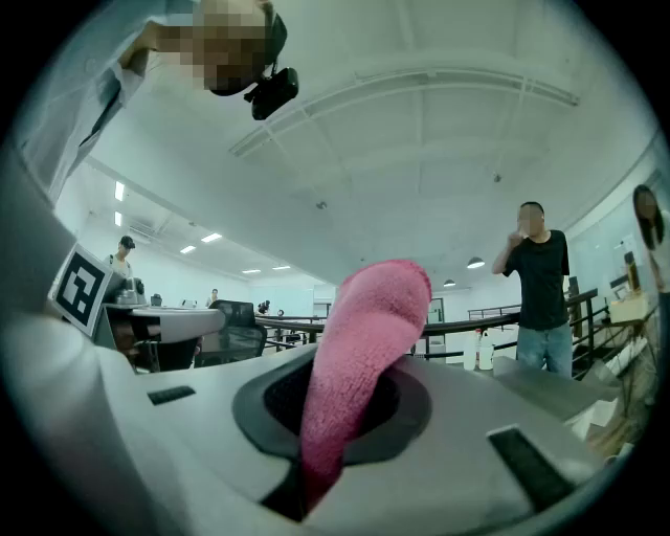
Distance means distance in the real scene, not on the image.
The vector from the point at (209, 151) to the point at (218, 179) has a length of 0.47 m.
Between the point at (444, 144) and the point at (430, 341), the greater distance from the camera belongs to the point at (430, 341).
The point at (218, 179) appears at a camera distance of 1.94 m.
